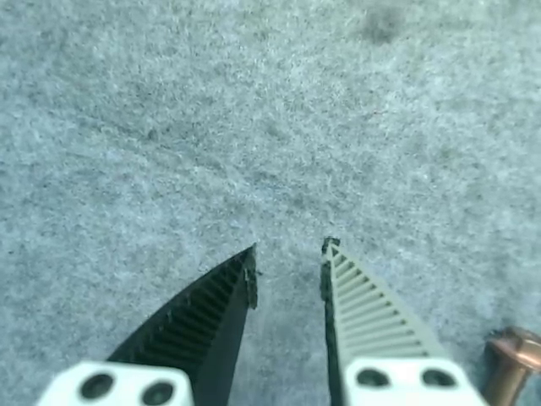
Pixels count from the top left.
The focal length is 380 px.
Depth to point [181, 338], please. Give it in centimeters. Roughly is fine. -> 9 centimeters, roughly.
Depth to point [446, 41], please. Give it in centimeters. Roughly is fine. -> 14 centimeters, roughly.
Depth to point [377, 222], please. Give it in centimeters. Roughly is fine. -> 14 centimeters, roughly.
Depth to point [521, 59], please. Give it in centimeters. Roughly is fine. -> 14 centimeters, roughly.
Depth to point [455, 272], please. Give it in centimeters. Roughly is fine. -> 14 centimeters, roughly.
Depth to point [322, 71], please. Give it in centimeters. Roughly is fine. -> 14 centimeters, roughly.
